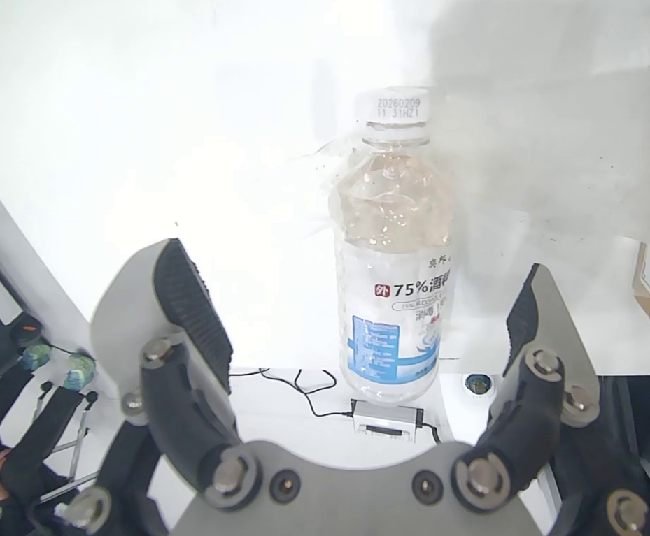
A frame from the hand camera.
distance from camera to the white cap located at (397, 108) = 13.4 cm
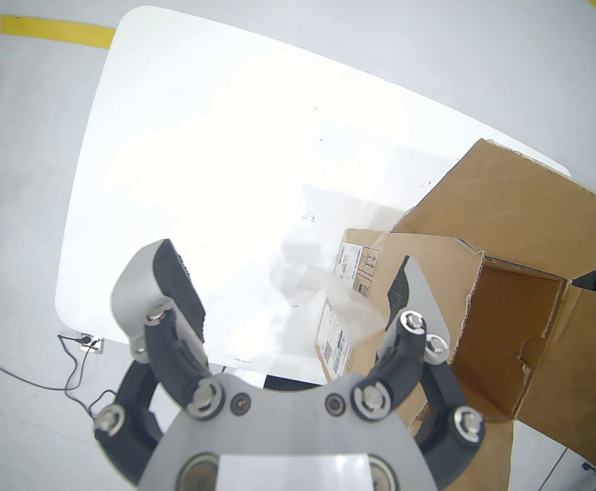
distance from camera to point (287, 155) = 38.8 cm
